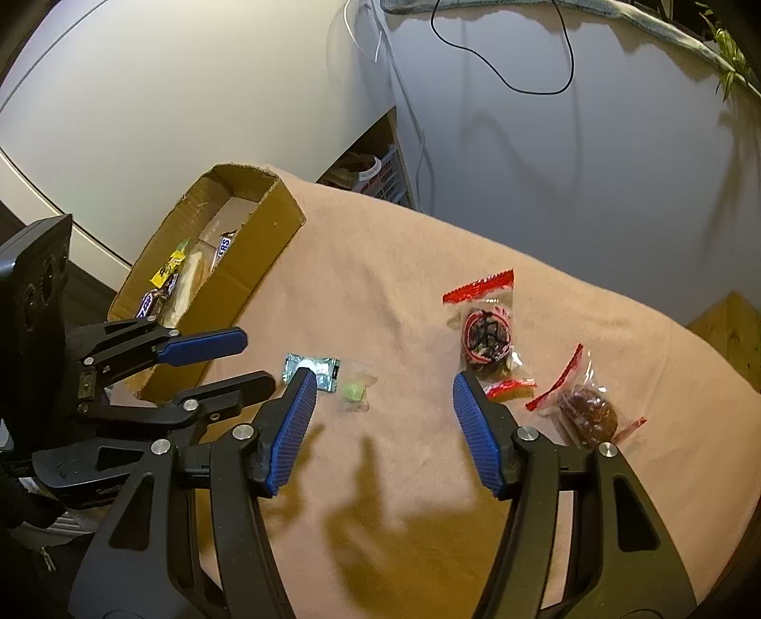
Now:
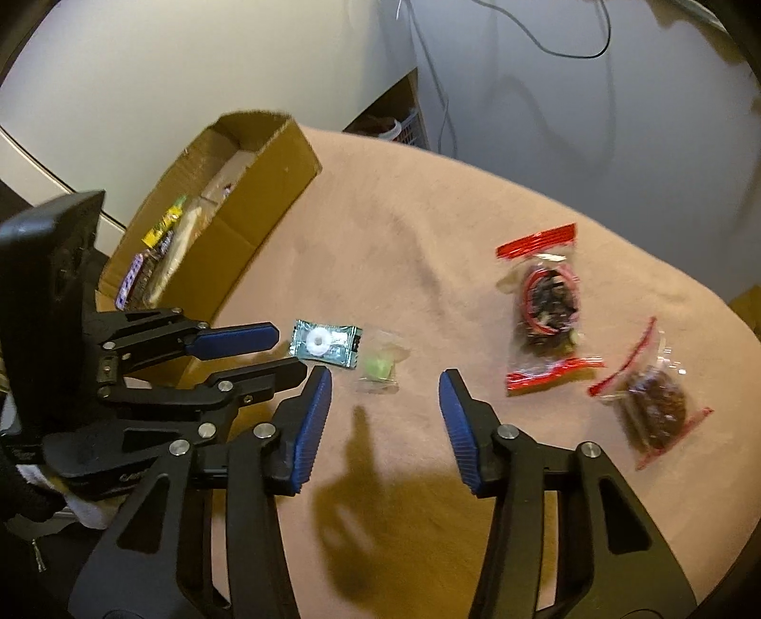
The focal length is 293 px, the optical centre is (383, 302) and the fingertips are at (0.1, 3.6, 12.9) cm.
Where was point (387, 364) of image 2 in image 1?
[359, 388]
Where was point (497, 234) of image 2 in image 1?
[450, 280]
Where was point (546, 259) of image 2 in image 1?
[484, 302]
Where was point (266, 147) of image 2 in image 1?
[257, 206]
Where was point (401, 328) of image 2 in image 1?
[370, 360]
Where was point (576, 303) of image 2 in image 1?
[507, 337]
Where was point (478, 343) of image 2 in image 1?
[431, 370]
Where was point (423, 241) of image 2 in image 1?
[388, 288]
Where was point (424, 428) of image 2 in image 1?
[390, 438]
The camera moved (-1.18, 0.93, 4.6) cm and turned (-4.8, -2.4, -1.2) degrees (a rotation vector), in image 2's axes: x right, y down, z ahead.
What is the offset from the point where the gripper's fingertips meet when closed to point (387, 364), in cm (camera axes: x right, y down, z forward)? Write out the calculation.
Match in image 1: (359, 388)
Lens distortion: small
With the camera's turn undone = (359, 388) rotated by (4.8, 2.4, 1.2) degrees = (370, 361)
Shift in x = 370 − 387 = -17 px
Pixels from centre = 370 − 383 = -13 px
Depth = (focal length × move right − pixels from centre × move ahead) ÷ shift = (293 × (-1.18) − (-13) × 4.6) ÷ (-17) = (-345.74 − (-59.8)) ÷ (-17) = -285.94 ÷ (-17) = 16.8 cm
Right of the camera = (x − centre x) × depth ÷ focal length = (387 − 383) × 16.8 ÷ 293 = 0.2 cm
Down from the camera = (y − centre y) × depth ÷ focal length = (364 − 302) × 16.8 ÷ 293 = 3.6 cm
From the fingertips = (right, down, depth) − fingertips = (0.2, 3.6, 16.8) − (0.1, 3.6, 12.9) = (0.1, 0.0, 3.9) cm
Between the fingers? no
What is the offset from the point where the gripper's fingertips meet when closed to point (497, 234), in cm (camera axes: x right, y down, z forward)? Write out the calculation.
Match in image 1: (450, 280)
Lens distortion: too large to triangulate
Depth by eye ≈ 18.1 cm
Right of the camera ≈ 7.6 cm
Down from the camera ≈ -4.5 cm
From the fingertips = (right, down, depth) − fingertips = (7.6, -4.5, 18.1) − (0.1, 3.6, 12.9) = (7.5, -8.1, 5.2) cm
Between the fingers? no
